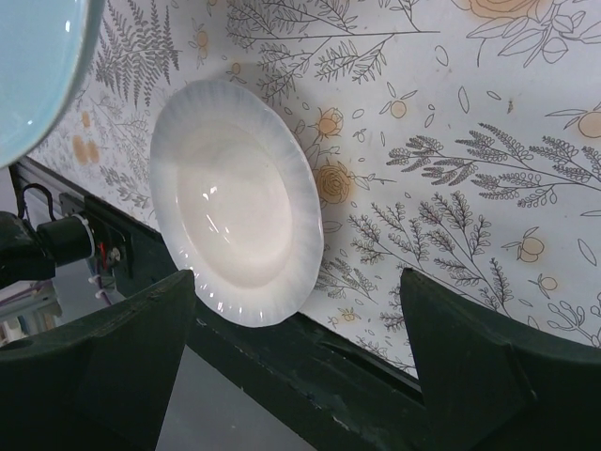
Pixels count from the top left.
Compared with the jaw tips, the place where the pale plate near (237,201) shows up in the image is higher.
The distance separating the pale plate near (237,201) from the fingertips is 0.17 metres.
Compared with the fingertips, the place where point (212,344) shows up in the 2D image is lower.
